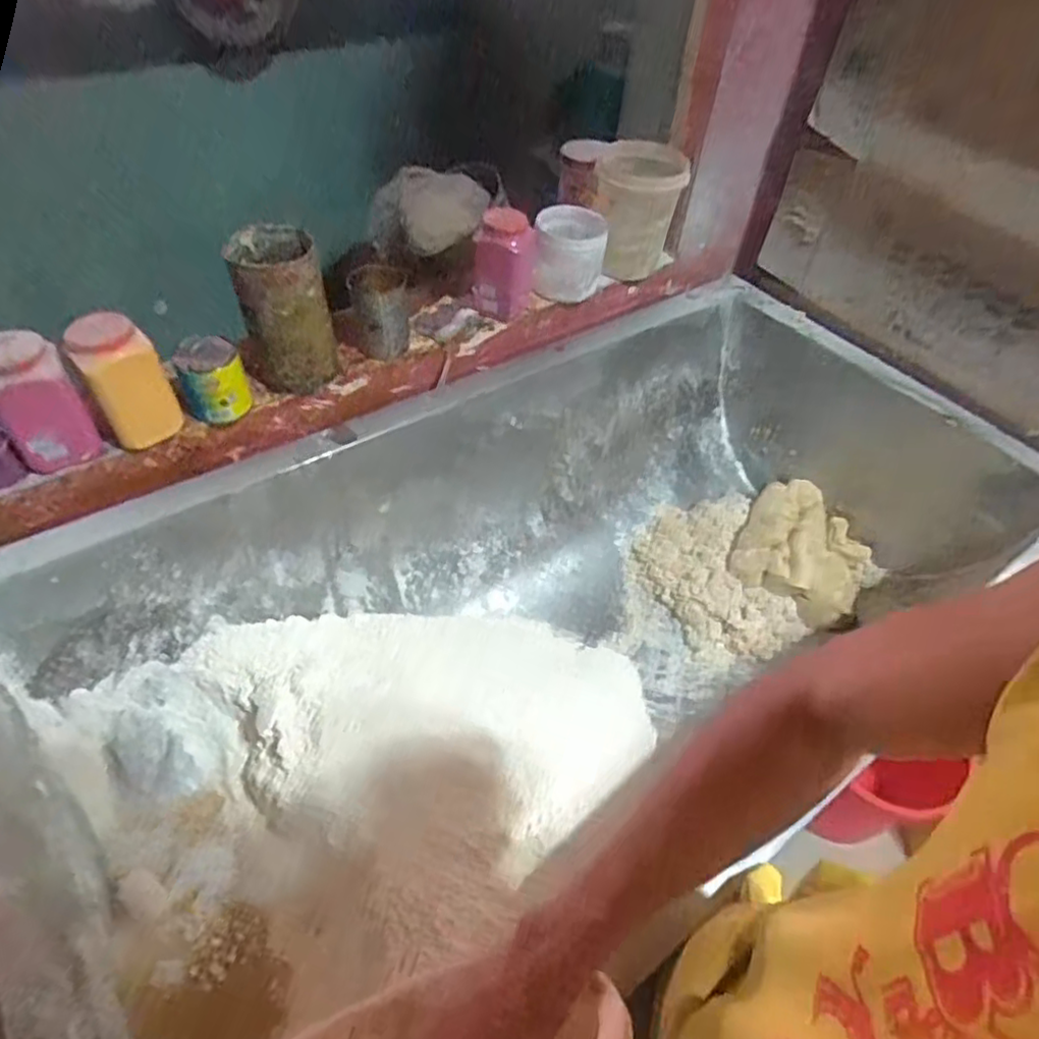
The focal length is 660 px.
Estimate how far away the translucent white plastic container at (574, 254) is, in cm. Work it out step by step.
Endpoints: (569, 205), (569, 304)
Actual span ≈ 15.3 cm
Span in the image = 304 − 205 = 99 px
Distance from the camera = focal length × actual span ÷ span in the image = 660 × 15.3 ÷ 99 = 102.0 cm
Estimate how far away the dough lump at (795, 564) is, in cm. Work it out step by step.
Endpoints: (756, 496), (871, 586)
Actual span ≈ 25.3 cm
Span in the image = √((871 − 756)² + (586 − 496)²) = 146 px
Distance from the camera = focal length × actual span ÷ span in the image = 660 × 25.3 ÷ 146 = 114.4 cm
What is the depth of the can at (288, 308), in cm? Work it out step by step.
Endpoints: (261, 222), (308, 393)
Actual span ≈ 22.3 cm
Span in the image = √((308 − 261)² + (393 − 222)²) = 177 px
Distance from the camera = focal length × actual span ÷ span in the image = 660 × 22.3 ÷ 177 = 83.2 cm
